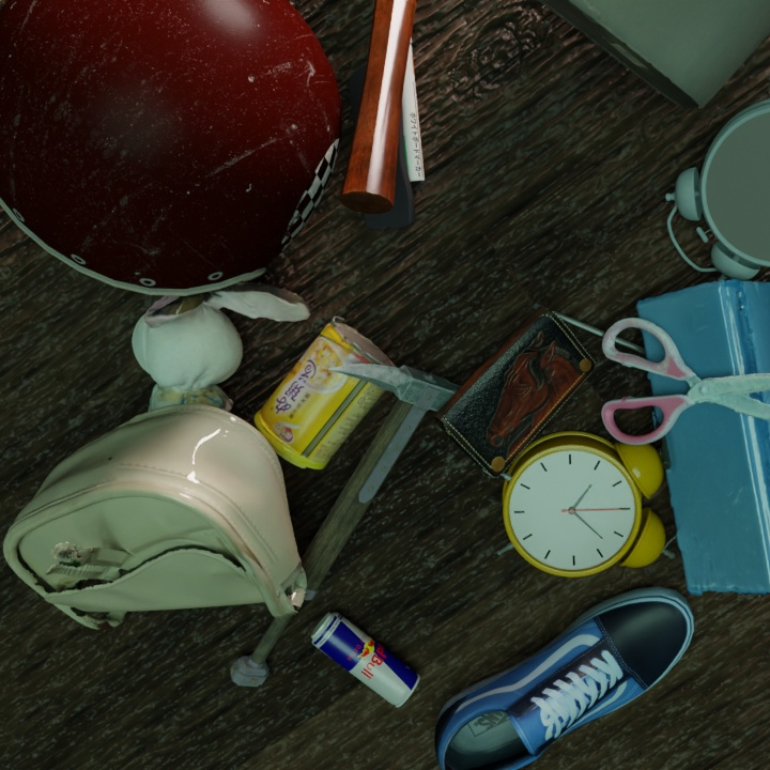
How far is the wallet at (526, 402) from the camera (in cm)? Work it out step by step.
Endpoints: (569, 327), (464, 449)
True span ~ 12.5 cm
Span in pixels = sqrt((569 - 464)**2 + (449 - 327)**2) = 161 px
Focal length ~ 980 px
Depth = focal length * true span / span in pixels = 980 * 12.5 / 161 = 76.1 cm
